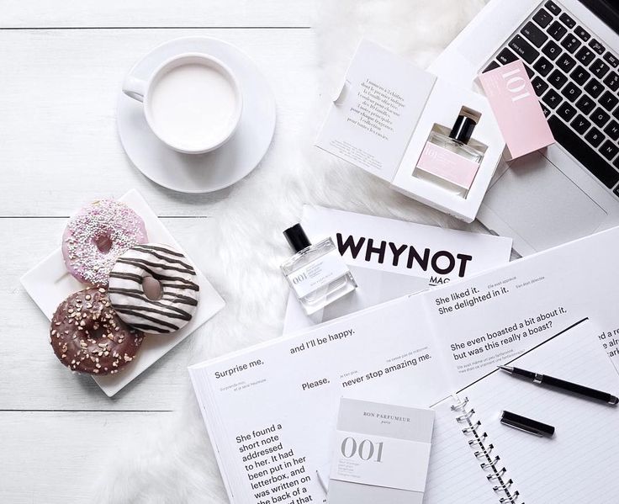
1. What width must the gripper clear to close on the white coffee cup, in inches?
About 3.7 inches.
2. How wide should I open the fingers to get around the white saucer, in inches?
About 5.9 inches across.
3. Please work out how wide the pink card near <516, 108> is. Give it in inches.
I'd say 1.6 inches.
